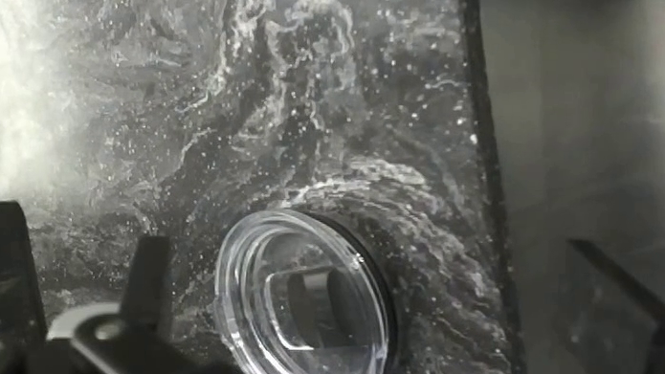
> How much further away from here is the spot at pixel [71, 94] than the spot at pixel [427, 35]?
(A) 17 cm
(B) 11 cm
A
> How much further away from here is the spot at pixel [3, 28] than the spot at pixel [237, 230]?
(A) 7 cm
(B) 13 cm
B
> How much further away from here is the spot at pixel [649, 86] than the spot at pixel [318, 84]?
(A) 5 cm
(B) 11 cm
A
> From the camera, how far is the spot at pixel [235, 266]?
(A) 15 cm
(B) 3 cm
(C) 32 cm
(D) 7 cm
C
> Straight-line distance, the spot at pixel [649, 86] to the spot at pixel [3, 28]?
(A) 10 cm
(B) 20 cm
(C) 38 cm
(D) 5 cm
C
